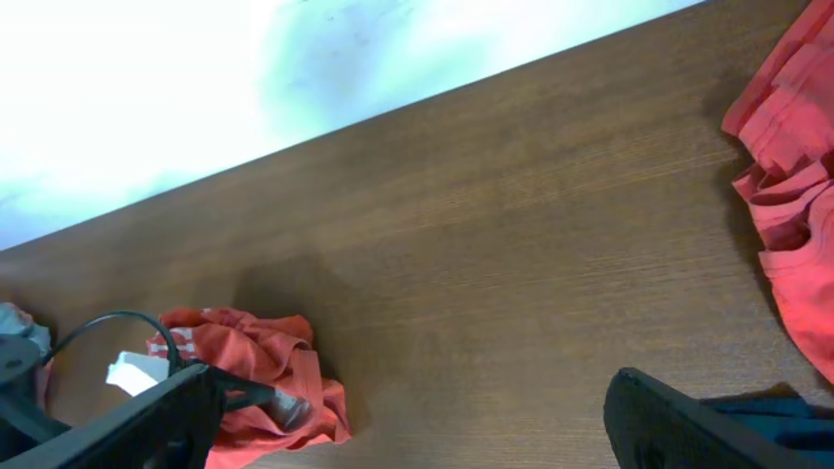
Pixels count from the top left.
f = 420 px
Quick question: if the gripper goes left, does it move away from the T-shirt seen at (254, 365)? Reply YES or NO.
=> NO
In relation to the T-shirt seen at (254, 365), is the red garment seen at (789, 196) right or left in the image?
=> right
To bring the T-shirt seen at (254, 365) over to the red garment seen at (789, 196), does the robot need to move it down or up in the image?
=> up
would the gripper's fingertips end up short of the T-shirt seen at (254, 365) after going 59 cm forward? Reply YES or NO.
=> NO
